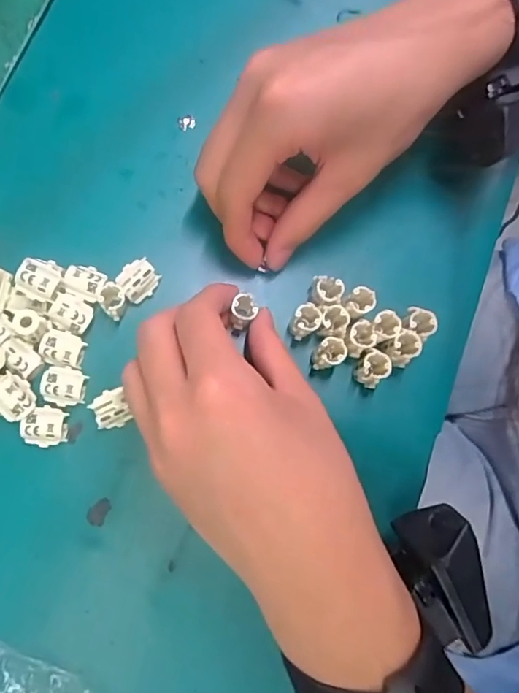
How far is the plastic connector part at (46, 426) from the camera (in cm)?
27.5
